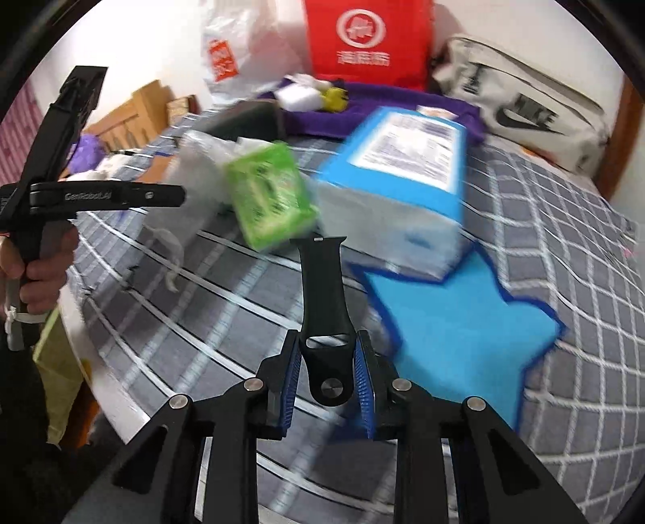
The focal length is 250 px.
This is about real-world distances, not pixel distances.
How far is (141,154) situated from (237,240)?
15.81 inches

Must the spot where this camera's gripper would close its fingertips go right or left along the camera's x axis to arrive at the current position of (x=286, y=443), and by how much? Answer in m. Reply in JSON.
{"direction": "left", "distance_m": 0.022}

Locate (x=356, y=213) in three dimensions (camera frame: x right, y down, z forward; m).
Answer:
(0.017, -0.037, 0.145)

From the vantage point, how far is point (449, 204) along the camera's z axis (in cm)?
12.0

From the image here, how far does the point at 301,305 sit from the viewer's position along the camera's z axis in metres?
0.152

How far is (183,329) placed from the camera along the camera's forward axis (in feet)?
0.489

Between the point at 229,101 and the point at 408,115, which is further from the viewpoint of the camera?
the point at 229,101

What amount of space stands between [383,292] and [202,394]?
0.423 ft

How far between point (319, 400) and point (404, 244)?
4.04 inches

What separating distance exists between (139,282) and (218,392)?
0.430 feet

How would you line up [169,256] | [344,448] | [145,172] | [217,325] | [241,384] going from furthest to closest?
1. [145,172]
2. [169,256]
3. [217,325]
4. [344,448]
5. [241,384]

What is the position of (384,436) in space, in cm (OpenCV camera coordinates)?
(1.7, 4.9, 6.2)

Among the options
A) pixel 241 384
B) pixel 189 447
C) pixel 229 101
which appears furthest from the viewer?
pixel 229 101

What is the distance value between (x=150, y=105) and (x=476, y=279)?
1121mm

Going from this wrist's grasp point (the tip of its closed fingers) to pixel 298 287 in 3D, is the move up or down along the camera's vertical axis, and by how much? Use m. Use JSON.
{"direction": "up", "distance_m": 0.028}

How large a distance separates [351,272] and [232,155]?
5.35 inches

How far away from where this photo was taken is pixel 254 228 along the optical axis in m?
0.163

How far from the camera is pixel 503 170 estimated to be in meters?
0.228

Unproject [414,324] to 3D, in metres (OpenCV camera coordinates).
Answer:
(0.051, 0.030, 0.138)

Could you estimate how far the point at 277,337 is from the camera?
14.2 centimetres

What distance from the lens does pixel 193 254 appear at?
0.610 ft

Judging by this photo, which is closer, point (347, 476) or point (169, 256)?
point (347, 476)

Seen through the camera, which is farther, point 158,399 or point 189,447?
point 158,399

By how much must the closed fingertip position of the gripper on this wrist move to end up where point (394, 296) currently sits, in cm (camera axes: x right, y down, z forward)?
(4.0, -2.3, 2.0)

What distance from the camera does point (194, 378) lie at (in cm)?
12.8

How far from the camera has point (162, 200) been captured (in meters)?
0.155

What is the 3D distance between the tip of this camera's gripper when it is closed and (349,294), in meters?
0.036
